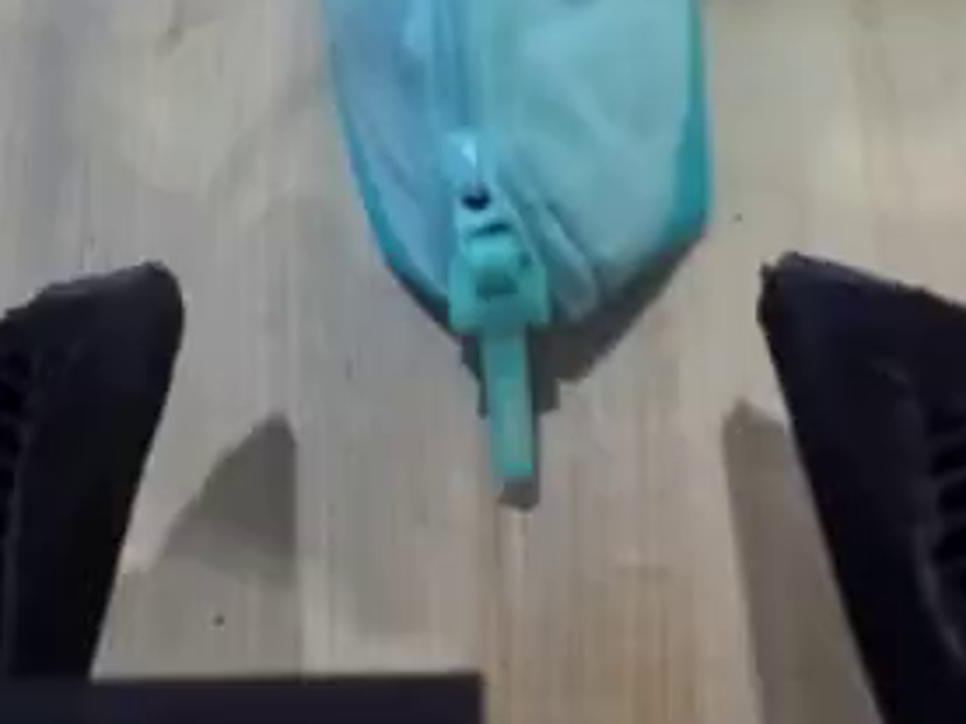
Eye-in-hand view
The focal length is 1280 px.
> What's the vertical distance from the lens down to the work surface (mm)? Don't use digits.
two hundred eighty-eight millimetres
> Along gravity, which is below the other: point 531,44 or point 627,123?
point 627,123
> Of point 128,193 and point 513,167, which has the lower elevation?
point 128,193
